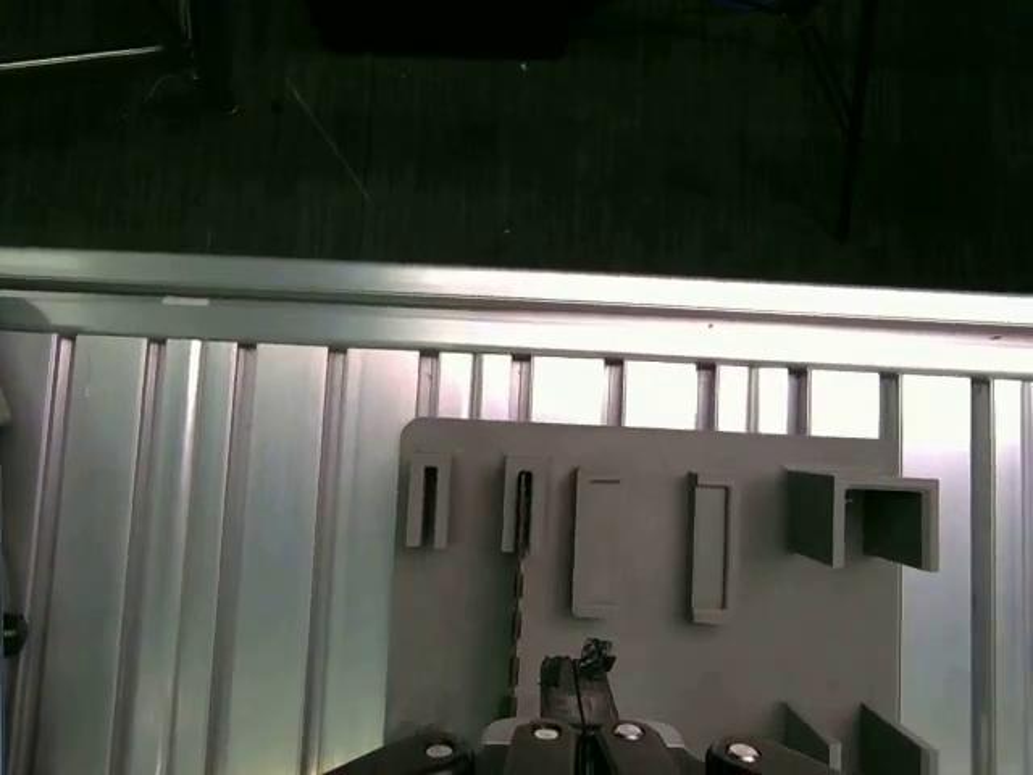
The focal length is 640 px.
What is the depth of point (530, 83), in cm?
107.3
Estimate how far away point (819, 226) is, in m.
1.056
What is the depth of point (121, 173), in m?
1.069
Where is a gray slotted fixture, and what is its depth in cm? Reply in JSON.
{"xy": [669, 544], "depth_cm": 26.2}
